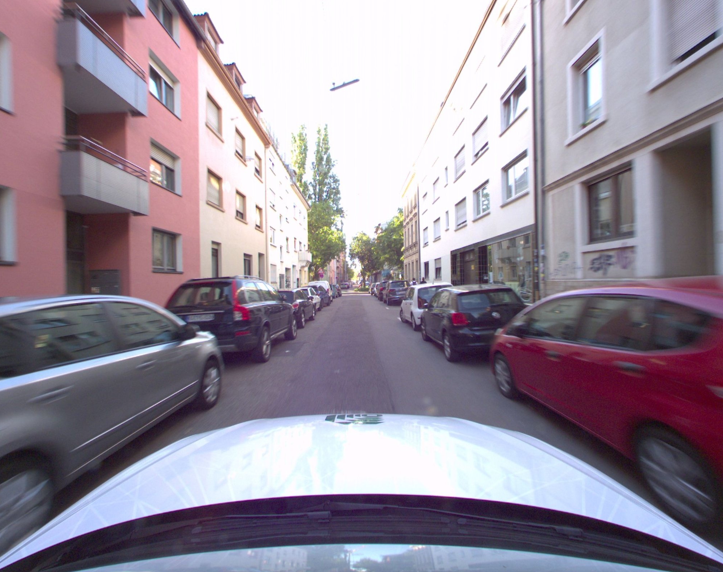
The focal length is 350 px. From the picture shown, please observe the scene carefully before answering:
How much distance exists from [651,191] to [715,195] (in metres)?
1.31

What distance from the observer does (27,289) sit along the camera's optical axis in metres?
6.37

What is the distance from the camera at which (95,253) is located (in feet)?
30.8

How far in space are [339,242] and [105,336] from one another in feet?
181

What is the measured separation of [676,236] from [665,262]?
53 centimetres

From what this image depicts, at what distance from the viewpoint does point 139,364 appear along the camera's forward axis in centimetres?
300

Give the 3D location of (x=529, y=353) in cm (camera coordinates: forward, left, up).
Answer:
(409, -192, -75)

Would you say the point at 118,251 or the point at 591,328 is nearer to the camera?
the point at 591,328

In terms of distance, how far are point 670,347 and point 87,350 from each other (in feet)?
14.6

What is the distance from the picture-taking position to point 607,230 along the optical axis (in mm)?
8974

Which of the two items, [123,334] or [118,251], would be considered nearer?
[123,334]

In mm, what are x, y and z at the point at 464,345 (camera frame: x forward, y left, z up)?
(6603, -1897, -1077)

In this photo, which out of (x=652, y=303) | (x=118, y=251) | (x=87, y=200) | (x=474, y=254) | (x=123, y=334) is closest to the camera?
(x=652, y=303)

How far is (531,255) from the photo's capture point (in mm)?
11255

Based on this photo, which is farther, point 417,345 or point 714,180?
point 417,345

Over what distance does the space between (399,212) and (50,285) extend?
142 feet

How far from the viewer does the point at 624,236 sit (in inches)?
307

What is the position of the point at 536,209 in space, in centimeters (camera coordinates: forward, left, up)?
(1103, -541, 233)

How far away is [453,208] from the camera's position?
67.0ft

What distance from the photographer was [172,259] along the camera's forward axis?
40.5 ft

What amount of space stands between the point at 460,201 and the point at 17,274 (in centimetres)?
1826

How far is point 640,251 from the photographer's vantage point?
722 centimetres

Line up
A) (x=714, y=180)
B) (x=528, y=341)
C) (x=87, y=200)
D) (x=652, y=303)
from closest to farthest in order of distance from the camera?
(x=652, y=303) → (x=528, y=341) → (x=714, y=180) → (x=87, y=200)
